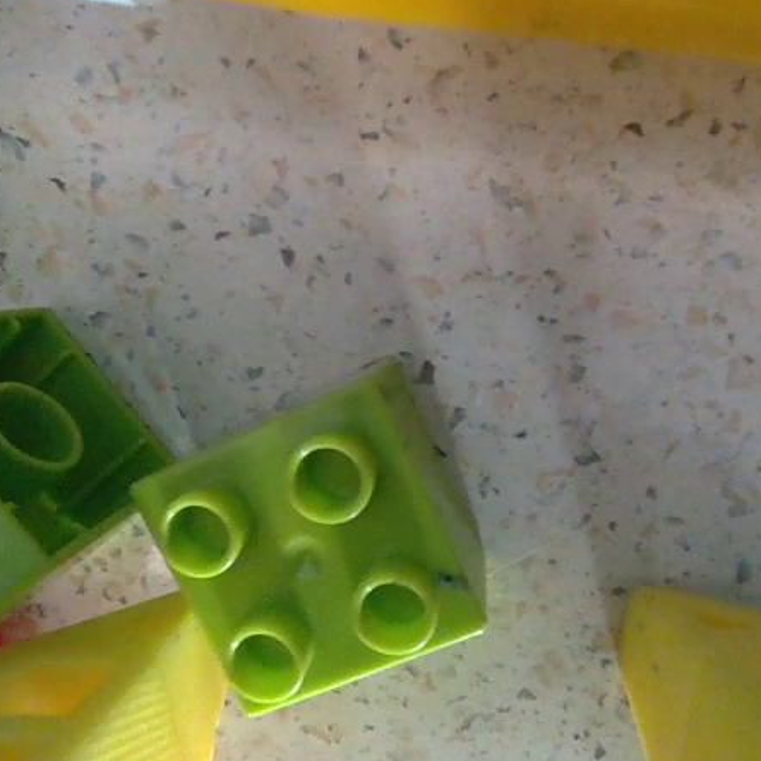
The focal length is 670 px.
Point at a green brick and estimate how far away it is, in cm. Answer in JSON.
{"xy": [316, 537], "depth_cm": 7.4}
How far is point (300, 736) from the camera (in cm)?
10.1
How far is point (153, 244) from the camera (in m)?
0.092
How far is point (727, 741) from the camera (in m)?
0.064
